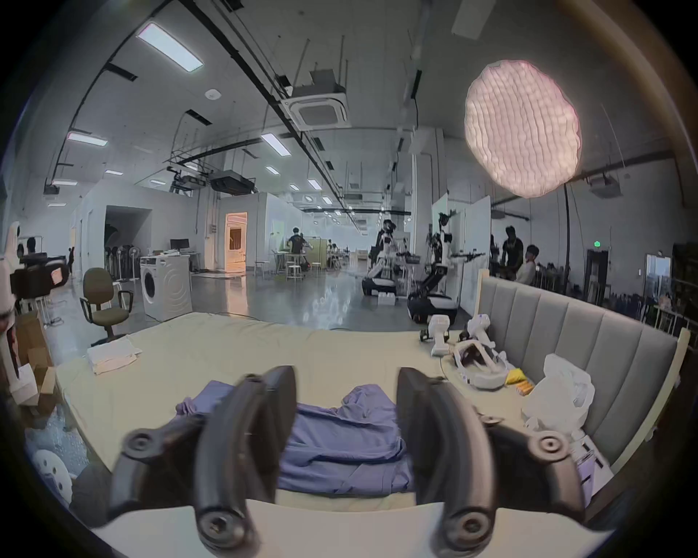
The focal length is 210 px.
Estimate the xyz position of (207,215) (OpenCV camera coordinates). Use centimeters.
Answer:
(-525.5, -237.9, 626.4)

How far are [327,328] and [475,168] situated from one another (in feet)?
25.574

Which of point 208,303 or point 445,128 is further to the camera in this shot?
point 445,128

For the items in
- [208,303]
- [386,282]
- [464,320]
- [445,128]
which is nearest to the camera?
[464,320]

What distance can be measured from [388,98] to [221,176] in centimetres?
551.1

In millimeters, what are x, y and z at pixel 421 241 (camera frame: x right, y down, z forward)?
(2135, -1126, 5823)

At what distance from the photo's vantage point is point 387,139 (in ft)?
19.905

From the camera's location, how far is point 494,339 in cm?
84.3

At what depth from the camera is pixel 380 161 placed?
7.428m

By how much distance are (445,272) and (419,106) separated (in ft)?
16.590

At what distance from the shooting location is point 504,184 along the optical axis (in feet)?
3.321

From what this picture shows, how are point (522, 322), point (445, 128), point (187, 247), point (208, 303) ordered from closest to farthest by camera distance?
point (522, 322) < point (208, 303) < point (445, 128) < point (187, 247)

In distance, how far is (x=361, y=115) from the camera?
4947 mm

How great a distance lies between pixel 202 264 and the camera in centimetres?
641.7

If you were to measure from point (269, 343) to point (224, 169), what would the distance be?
26.334ft

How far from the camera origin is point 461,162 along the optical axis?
605.7 cm

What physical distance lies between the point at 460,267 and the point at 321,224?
5.559 meters

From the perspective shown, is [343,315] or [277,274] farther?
[277,274]

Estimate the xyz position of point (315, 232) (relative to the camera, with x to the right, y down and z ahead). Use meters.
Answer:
(-1.273, -1.776, 7.595)

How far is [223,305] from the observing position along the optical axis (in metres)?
3.019

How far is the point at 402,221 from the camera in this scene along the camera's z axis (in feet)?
24.262

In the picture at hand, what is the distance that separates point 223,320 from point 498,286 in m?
1.612

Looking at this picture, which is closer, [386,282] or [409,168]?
[386,282]
